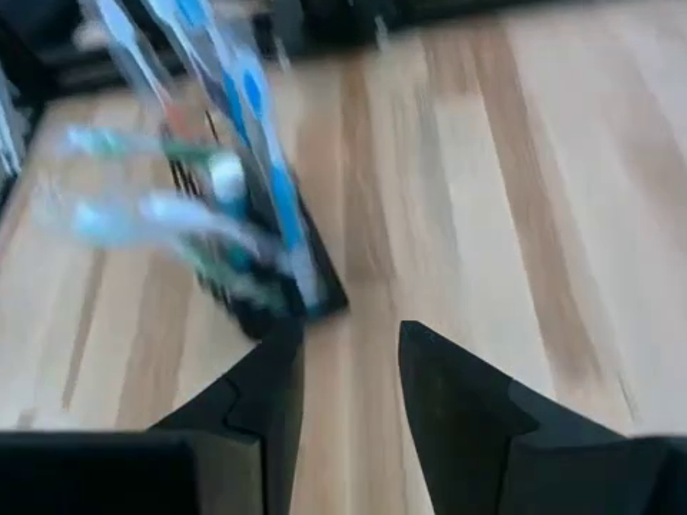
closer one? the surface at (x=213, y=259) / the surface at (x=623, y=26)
The surface at (x=213, y=259)

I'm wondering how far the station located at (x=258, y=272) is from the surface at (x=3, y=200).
Roughly 0.369 m

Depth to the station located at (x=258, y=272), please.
Roughly 0.296 m

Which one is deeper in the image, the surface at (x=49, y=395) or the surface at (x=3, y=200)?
The surface at (x=3, y=200)

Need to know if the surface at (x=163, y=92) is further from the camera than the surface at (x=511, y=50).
No

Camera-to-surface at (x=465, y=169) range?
Roughly 0.399 m

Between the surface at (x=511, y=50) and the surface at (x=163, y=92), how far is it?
Roughly 0.333 m

